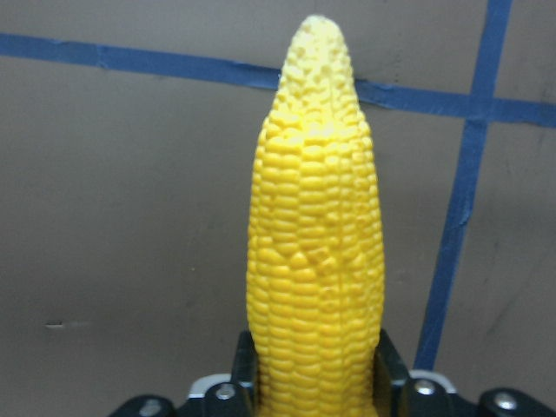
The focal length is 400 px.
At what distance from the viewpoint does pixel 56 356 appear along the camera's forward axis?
0.695ft

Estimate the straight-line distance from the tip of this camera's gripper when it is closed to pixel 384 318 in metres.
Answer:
0.051

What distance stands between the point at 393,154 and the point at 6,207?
18.8 cm

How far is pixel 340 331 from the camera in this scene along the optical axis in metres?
0.126

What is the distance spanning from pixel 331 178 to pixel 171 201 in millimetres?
99

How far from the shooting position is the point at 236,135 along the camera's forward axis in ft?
0.597

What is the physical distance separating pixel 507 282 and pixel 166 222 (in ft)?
0.534

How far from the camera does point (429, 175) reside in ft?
0.588

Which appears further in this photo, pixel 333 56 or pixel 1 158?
pixel 1 158

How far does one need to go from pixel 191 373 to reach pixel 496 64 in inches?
8.02

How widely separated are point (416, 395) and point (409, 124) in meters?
0.112

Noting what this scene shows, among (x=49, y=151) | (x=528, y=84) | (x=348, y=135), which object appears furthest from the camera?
(x=49, y=151)

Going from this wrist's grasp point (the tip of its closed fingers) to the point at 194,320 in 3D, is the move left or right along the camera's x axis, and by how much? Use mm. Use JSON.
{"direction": "left", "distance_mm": 56}

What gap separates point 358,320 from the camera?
0.128 metres

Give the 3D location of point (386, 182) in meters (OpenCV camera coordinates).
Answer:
(0.047, -0.012, 0.181)

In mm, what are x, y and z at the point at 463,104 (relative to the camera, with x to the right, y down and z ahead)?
(78, -44, 172)

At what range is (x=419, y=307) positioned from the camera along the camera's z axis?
0.192 metres

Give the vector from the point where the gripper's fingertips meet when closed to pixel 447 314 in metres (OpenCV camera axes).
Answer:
(0.067, -0.008, 0.031)

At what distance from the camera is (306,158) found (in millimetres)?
118

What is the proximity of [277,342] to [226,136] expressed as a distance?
96mm

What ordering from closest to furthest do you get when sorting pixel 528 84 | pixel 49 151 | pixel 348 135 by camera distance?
pixel 348 135 → pixel 528 84 → pixel 49 151

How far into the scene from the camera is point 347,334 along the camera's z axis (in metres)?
0.128

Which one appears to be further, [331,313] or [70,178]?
[70,178]

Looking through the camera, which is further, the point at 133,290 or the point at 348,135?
the point at 133,290

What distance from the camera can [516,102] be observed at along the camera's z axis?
170mm

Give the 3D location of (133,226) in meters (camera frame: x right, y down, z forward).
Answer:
(-0.072, 0.009, 0.194)

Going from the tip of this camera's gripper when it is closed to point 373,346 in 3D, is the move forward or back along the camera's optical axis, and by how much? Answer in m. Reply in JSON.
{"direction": "back", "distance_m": 0.026}
